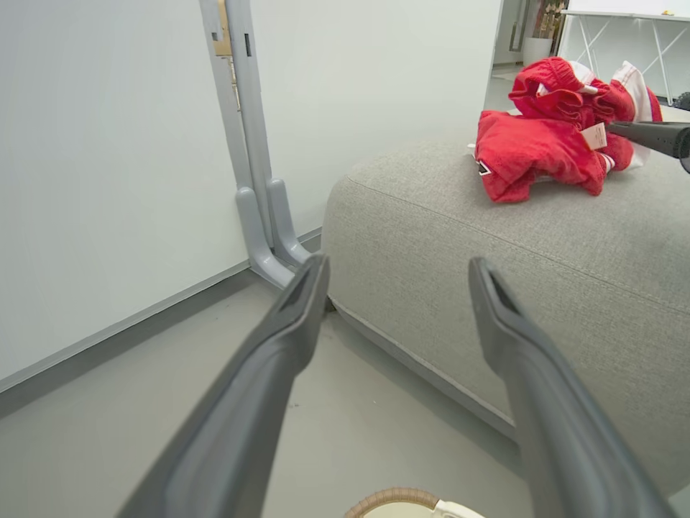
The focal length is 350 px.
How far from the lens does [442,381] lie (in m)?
0.493

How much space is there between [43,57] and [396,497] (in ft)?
2.093

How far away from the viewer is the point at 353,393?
0.593 m

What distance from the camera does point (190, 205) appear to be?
652mm

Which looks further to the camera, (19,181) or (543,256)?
(19,181)

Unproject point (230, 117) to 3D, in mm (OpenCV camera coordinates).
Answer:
(-201, -251, 642)

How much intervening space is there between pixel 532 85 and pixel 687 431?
0.385 metres

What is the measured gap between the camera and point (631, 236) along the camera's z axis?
0.322 meters

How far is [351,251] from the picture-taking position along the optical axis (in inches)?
20.52

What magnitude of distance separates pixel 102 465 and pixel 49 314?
0.764ft

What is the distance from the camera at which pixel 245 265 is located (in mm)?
791

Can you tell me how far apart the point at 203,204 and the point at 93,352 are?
33.8 centimetres

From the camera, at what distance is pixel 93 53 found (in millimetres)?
475

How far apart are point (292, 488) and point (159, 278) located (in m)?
0.418

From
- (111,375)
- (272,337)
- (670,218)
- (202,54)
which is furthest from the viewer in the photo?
(111,375)

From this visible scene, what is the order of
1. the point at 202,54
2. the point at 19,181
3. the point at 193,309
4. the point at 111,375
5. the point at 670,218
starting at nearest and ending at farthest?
1. the point at 670,218
2. the point at 19,181
3. the point at 202,54
4. the point at 111,375
5. the point at 193,309

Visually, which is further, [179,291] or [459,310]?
[179,291]

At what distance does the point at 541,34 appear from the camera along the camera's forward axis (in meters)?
3.936

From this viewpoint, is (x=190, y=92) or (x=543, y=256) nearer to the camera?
(x=543, y=256)

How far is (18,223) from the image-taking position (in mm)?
494

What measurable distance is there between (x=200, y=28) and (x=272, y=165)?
0.260m

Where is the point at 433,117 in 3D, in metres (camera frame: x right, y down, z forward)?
(0.284, -0.451, 1.082)

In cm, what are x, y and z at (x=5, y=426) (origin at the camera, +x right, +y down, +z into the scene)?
(-51.9, 25.8, 57.6)
